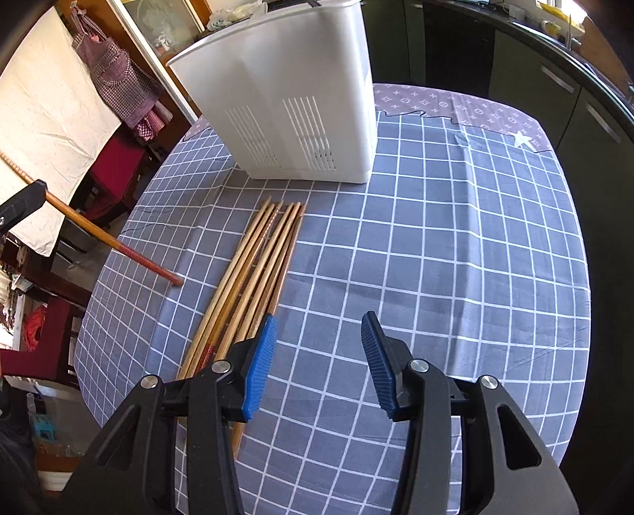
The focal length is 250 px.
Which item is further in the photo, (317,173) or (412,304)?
(317,173)

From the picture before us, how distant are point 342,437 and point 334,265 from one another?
12.8cm

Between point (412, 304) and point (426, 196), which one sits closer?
point (412, 304)

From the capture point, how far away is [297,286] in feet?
0.614

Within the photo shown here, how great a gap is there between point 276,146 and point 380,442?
240mm

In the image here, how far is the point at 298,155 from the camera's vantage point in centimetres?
19.7

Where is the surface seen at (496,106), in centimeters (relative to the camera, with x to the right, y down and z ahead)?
(25.4, -21.4, 22.5)

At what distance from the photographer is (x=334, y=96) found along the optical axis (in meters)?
0.131

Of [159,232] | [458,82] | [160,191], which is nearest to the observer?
[159,232]

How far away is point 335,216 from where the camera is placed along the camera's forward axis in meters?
0.206

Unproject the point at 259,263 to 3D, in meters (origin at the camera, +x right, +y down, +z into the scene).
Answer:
(-0.048, 0.005, 0.198)

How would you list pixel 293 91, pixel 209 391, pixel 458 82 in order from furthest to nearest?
pixel 458 82, pixel 293 91, pixel 209 391

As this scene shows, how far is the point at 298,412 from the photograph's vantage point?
14.6cm

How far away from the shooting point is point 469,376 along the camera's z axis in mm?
128

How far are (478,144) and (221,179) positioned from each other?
0.298 metres

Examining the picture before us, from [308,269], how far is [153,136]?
4.564 ft

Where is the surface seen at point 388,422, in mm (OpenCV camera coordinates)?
(48, 109, 130)

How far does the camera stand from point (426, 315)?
154 millimetres

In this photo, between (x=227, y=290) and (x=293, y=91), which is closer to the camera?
(x=293, y=91)

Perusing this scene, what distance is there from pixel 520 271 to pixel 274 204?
0.737 ft

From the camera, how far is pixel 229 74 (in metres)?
0.125

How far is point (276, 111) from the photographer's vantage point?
0.154 meters

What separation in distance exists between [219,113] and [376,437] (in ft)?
0.879
